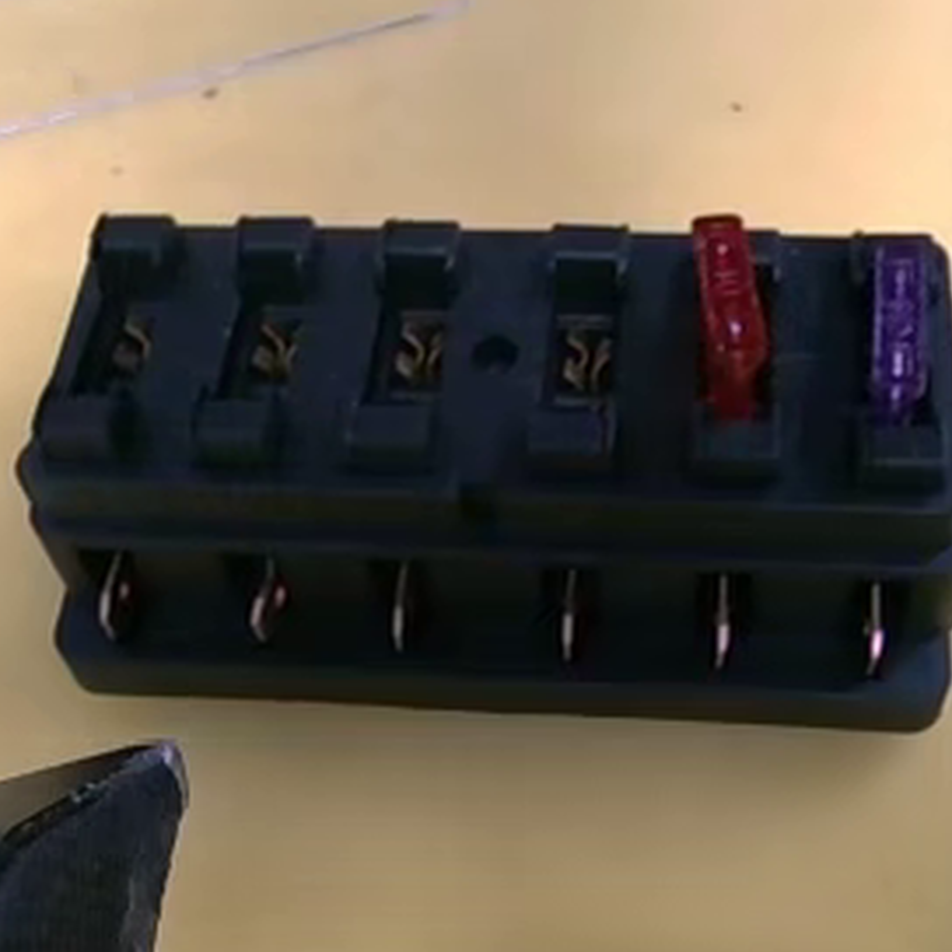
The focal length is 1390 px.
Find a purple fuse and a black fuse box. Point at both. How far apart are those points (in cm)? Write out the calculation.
Purple fuse: pixel (894, 334), depth ≈ 12.4 cm
Black fuse box: pixel (509, 512), depth ≈ 12.5 cm
Gap across the image ≈ 3.8 cm
Depth gap = 12.5 - 12.4 = 0.1 cm
Straight-line distance = √(gap across the image² + depth gap²) = √(3.8² + 0.1²) = 3.8 cm
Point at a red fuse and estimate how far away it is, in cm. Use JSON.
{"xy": [729, 320], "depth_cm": 12.5}
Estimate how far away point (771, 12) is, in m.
0.186
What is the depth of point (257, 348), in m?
0.135
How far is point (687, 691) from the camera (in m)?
0.133
